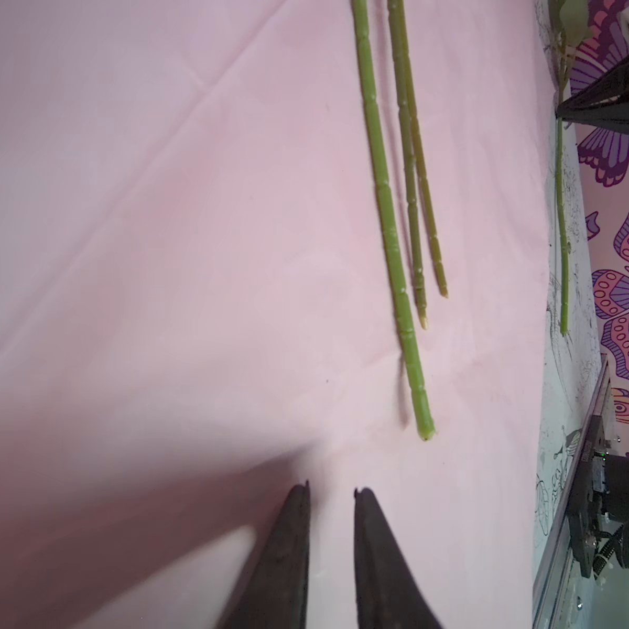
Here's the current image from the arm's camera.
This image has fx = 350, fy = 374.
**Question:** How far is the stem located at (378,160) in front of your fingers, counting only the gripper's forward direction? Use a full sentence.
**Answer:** Projected onto the approach axis, the distance from the fingertips to the stem located at (378,160) comes to 7.5 centimetres.

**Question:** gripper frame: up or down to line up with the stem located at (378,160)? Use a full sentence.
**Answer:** In the gripper's own frame, pointing straight at the stem located at (378,160) requires the gripper to move up.

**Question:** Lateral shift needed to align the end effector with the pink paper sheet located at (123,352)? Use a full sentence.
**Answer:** The left/right gap between the gripper fingers and the pink paper sheet measures 3.8 centimetres to the left.

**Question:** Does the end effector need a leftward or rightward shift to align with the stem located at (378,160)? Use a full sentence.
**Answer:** Relative to the end effector, the stem located at (378,160) falls on the right.

